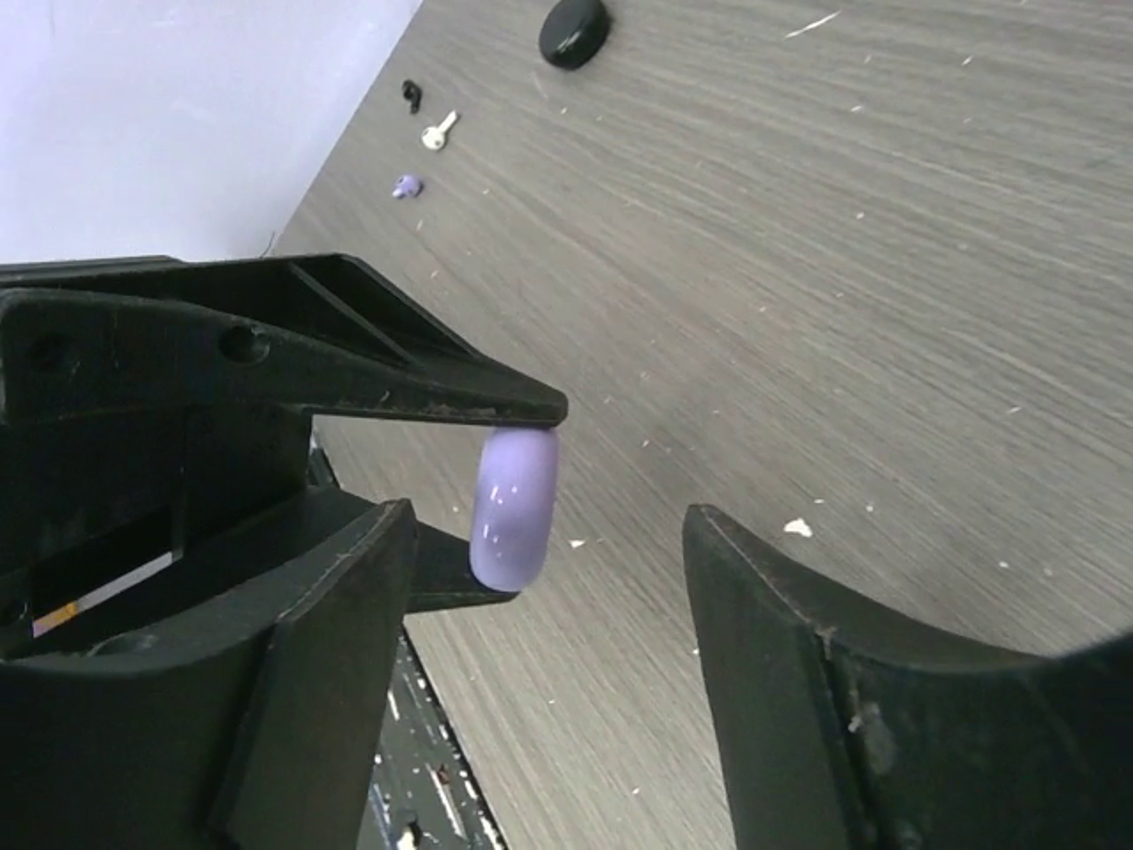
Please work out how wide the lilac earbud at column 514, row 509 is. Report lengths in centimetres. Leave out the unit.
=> 1.9
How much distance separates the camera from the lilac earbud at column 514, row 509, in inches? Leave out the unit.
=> 6.6
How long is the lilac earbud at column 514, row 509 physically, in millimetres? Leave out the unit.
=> 42
